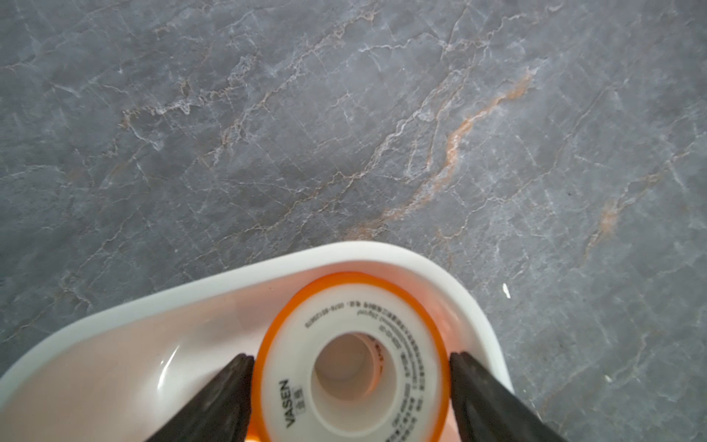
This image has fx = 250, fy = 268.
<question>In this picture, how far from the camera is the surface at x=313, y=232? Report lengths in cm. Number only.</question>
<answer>14.4</answer>
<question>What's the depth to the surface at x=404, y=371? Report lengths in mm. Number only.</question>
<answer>88</answer>
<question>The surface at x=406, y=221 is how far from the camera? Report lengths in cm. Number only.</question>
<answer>15.0</answer>
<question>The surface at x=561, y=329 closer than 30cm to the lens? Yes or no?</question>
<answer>Yes</answer>
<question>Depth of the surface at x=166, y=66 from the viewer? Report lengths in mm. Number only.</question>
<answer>144</answer>
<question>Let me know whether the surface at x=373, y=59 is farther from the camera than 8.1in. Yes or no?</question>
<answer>No</answer>
